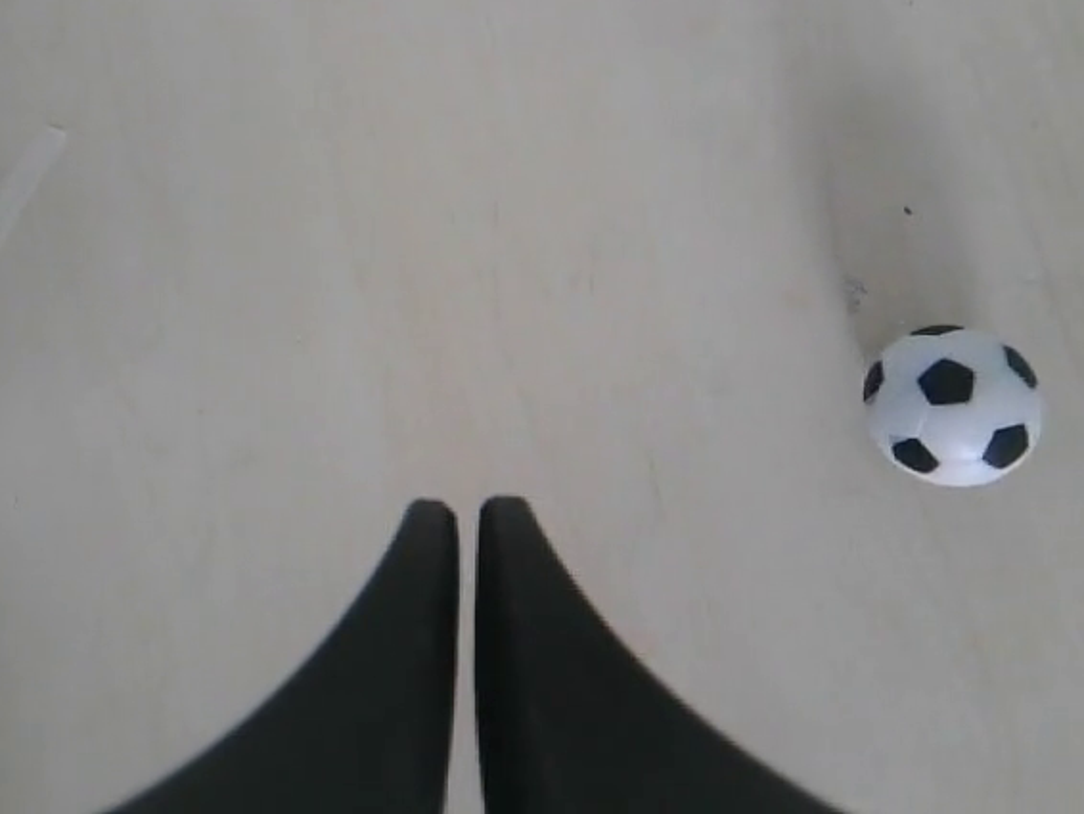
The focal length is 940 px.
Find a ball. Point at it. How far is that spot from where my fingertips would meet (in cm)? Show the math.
Where the fingertips would meet: at (467, 564), depth ≈ 12.0 cm
Ball: at (948, 393), depth ≈ 19.4 cm
Forward = object depth - fingertip depth = 19.4 - 12.0 = 7.4 cm
Right of the fingertips ≈ 9.8 cm
Down from the fingertips ≈ -1.6 cm
Total distance = sqrt(forward^2 + right^2 + down^2) = sqrt(7.4^2 + 9.8^2 + (-1.6)^2) = 12.4 cm
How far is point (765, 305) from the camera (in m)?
0.24
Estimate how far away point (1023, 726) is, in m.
0.21
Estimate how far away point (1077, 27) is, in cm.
22.5
